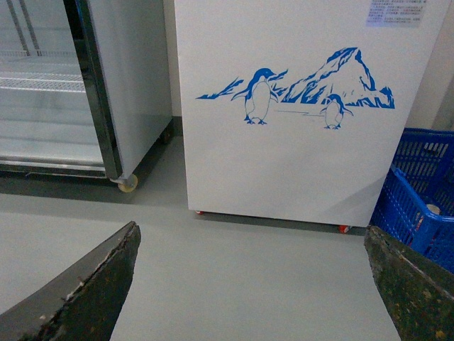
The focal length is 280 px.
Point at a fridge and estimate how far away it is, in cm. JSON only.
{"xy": [299, 89], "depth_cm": 60.9}
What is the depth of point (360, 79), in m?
0.58
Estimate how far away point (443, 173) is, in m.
0.92
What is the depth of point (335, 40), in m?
0.55
